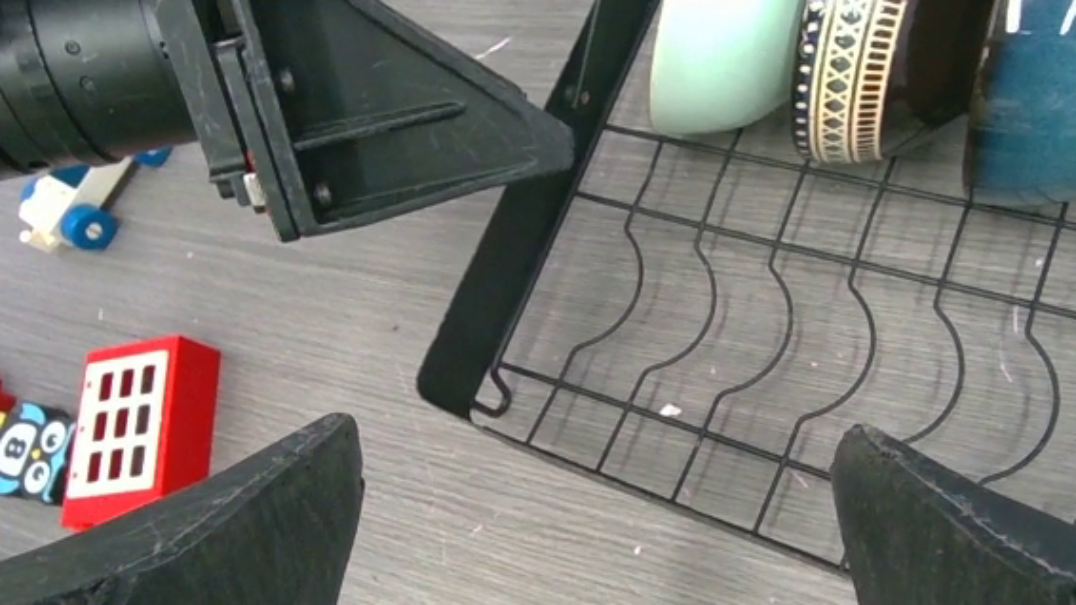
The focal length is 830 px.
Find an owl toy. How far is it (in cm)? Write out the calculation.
Pixel: (31, 438)
Edges: (16, 496), (33, 404)
Size in pixels = sqrt((33 - 16)^2 + (496 - 404)^2) = 94 px
Physical size ≈ 5.2 cm
Distance = focal length * physical size / size in pixels = 830 * 5.2 / 94 = 45.9 cm
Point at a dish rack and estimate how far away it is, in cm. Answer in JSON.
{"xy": [725, 299], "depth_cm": 37.7}
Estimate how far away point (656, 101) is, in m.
0.331
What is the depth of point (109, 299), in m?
0.502
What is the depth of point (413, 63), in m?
0.215
